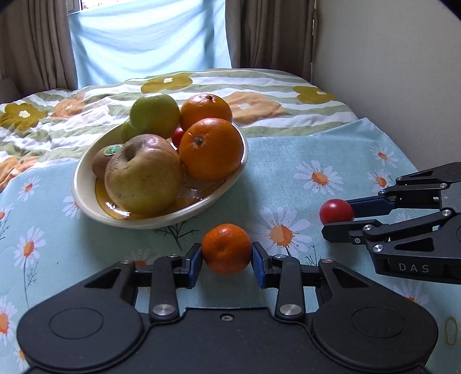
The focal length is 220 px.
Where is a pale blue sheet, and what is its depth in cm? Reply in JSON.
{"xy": [141, 38], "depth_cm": 105.2}
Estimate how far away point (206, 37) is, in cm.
115.2
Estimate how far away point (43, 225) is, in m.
0.190
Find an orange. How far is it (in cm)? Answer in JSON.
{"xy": [226, 246], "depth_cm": 13.4}
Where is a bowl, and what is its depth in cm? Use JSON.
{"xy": [83, 185], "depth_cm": 19.8}
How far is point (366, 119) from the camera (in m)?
0.327
